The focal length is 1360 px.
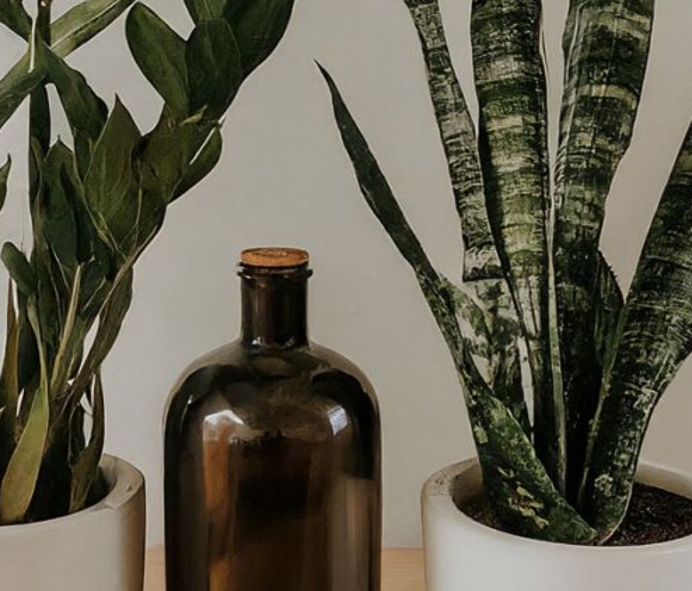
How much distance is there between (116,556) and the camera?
627 mm

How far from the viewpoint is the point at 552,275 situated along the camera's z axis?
24.9 inches

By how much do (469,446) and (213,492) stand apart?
0.29 m

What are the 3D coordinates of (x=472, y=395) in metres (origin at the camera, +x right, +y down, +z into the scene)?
(0.06, 0.05, 0.63)

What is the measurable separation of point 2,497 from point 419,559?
1.13ft

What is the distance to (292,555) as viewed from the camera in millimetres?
635

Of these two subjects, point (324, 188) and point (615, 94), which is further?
point (324, 188)

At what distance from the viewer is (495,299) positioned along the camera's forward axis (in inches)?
25.2

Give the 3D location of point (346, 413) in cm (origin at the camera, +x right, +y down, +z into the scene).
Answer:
(0, 5, 64)

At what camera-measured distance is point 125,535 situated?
63cm

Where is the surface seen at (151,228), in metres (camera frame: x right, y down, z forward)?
(-0.09, -0.03, 0.60)

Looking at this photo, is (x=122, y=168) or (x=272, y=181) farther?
(x=272, y=181)

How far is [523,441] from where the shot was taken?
0.62m

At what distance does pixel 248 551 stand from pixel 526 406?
148mm

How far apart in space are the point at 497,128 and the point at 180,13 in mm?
278

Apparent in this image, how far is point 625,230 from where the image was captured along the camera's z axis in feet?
2.81

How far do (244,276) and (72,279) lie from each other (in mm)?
85

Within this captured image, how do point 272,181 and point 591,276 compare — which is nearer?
point 591,276

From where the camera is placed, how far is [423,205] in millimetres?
860

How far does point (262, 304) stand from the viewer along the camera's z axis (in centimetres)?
64

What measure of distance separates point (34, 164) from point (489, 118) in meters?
0.21
